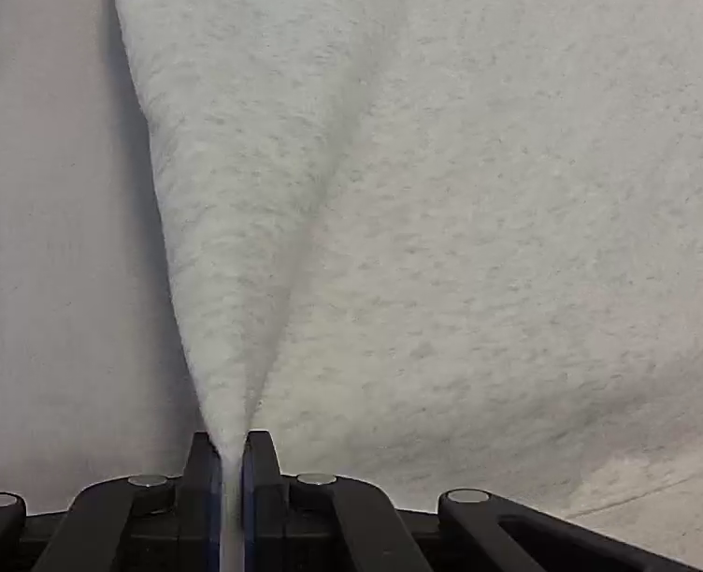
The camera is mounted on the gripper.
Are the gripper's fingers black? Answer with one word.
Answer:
Yes
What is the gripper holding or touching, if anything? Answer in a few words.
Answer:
Light grey speckled fabric
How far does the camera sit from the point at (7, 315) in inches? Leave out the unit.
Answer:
8.9
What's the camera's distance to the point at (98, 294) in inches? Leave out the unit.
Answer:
9.4
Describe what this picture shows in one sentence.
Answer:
A black two-fingered gripper pinches a fold of light grey, speckled fabric above a plain pale surface.
